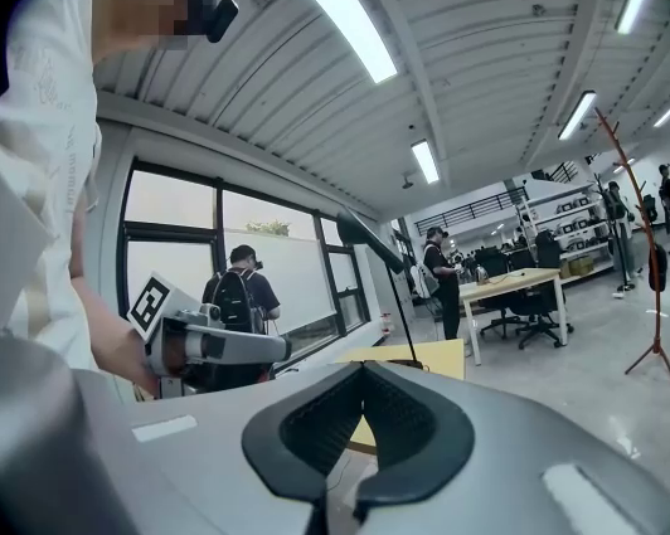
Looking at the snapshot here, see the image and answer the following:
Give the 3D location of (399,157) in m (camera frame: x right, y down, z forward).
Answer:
(0.978, -1.734, 2.632)

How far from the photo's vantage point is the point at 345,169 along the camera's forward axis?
2.781 m

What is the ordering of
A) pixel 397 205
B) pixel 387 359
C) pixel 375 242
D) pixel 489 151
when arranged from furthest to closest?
pixel 397 205 → pixel 489 151 → pixel 387 359 → pixel 375 242

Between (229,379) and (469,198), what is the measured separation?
6.096 m

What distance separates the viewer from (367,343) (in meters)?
2.911

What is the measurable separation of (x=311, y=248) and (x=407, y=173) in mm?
2193

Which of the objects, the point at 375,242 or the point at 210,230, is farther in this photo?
the point at 210,230

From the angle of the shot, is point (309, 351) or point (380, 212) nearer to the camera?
point (309, 351)

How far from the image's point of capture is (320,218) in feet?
11.216

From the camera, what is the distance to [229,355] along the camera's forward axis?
163 millimetres

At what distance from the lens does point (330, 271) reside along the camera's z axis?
315.6 centimetres

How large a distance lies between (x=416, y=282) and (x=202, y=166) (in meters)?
2.712

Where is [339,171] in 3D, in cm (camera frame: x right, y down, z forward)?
(4.2, -150.7, 282.6)

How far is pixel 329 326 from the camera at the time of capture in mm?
2971

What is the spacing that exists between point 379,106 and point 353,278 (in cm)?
286.3

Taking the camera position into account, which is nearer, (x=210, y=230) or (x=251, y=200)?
(x=210, y=230)

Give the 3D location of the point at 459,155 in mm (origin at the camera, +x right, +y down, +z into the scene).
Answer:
(2085, -1970, 2584)

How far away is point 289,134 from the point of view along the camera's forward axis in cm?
191.3

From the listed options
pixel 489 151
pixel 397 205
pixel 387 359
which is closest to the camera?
pixel 387 359

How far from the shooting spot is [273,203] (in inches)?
103.53

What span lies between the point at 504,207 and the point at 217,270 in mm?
6348

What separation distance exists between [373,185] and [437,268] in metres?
2.228

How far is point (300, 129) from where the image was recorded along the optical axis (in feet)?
6.144
